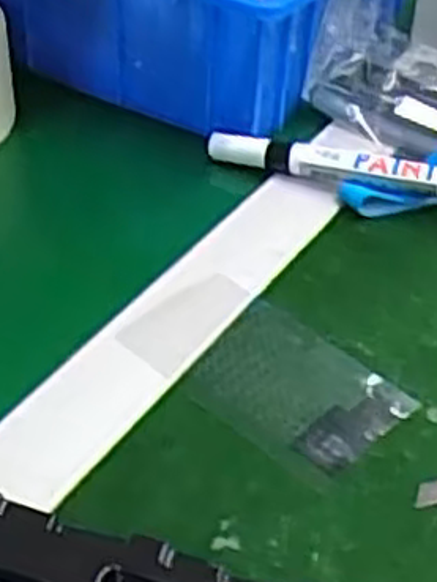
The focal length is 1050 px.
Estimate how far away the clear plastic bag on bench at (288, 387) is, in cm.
40.7
